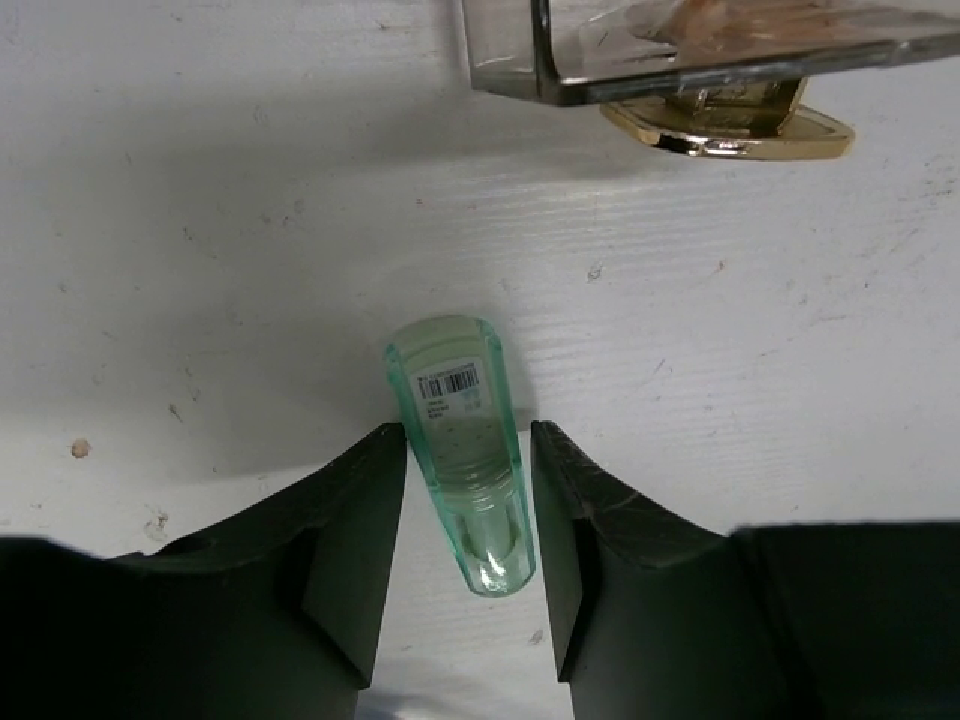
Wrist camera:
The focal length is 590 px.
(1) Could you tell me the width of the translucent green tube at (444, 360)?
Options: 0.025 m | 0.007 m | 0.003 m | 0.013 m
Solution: 0.025 m
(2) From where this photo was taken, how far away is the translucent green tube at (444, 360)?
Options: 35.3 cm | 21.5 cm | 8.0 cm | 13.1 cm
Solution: 13.1 cm
